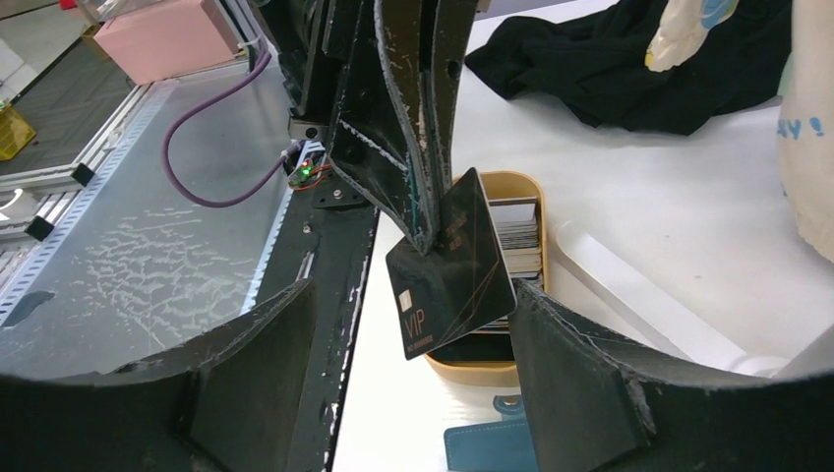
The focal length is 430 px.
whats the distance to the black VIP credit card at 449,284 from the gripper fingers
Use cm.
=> 2.1 centimetres
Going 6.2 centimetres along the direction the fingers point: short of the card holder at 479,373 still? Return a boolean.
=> false
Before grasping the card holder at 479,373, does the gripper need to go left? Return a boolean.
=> false
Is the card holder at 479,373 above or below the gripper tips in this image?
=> below
